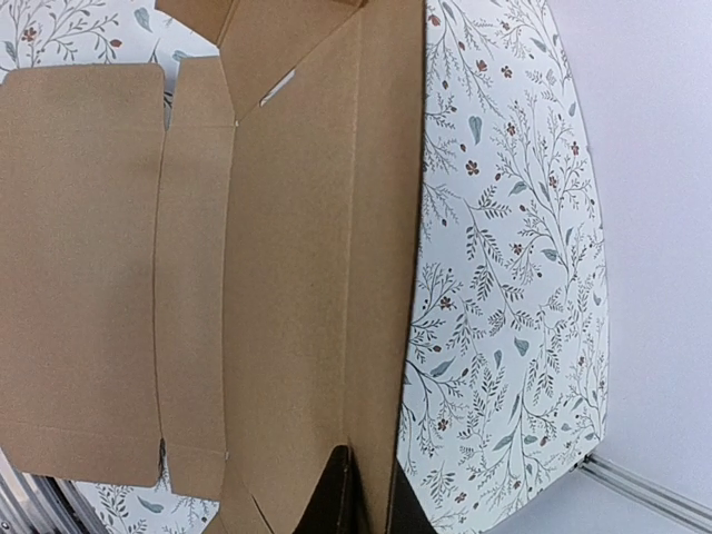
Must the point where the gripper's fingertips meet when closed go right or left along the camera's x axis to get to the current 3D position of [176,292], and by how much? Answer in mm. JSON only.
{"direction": "left", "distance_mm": 138}

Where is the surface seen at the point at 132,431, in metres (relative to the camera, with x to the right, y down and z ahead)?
(-0.187, 0.138, 0.257)

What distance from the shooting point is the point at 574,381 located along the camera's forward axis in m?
0.471

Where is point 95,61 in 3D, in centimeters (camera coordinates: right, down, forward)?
(-22.3, -17.3, 23.7)

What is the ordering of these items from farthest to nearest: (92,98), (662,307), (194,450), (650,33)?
1. (662,307)
2. (650,33)
3. (194,450)
4. (92,98)

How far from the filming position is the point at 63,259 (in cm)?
23.2

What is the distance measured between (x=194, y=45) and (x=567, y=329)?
0.538m

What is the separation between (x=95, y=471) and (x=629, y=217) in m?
0.675

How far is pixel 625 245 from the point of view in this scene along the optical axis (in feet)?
1.443

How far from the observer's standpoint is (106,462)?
0.248 m

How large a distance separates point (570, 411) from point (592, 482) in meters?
0.203

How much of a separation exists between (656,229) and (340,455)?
1.661ft

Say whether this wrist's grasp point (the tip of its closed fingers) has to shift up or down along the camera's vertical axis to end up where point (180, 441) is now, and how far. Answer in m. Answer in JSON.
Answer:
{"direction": "down", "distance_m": 0.094}

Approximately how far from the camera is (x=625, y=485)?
0.461 meters

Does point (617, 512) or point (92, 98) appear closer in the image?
point (92, 98)

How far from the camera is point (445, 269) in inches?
14.62

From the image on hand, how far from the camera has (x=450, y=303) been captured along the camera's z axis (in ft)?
1.235

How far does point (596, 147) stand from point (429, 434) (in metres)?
0.438

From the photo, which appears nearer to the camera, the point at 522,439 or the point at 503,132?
the point at 503,132

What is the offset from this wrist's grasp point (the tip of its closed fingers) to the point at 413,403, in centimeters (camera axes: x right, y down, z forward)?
(5.6, 8.9, 27.7)

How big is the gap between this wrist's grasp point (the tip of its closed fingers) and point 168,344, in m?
0.227

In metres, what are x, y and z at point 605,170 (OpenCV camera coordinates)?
(0.345, -0.131, 0.440)

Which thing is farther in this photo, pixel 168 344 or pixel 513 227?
pixel 513 227

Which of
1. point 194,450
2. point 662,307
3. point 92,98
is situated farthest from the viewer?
point 662,307

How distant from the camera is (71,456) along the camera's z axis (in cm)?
23.5

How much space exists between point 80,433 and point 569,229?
0.577 metres

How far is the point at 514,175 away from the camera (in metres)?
0.398
